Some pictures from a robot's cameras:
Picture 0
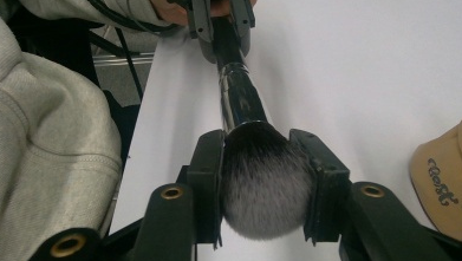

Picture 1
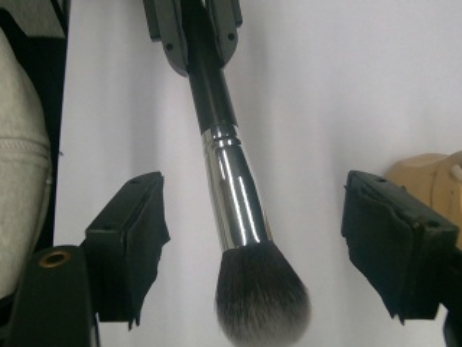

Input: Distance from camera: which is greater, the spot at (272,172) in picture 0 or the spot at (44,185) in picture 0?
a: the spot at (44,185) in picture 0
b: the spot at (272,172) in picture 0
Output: a
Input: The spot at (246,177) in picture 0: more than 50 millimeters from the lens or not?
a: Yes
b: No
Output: a
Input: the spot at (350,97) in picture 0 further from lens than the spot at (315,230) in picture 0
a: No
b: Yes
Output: b
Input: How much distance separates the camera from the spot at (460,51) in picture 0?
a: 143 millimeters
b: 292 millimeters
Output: b
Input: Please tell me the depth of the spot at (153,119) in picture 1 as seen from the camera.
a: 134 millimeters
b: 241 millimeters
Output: b
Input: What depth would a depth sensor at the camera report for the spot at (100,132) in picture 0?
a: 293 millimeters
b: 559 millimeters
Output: a
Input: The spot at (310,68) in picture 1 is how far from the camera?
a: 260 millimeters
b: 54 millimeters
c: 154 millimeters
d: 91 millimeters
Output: a
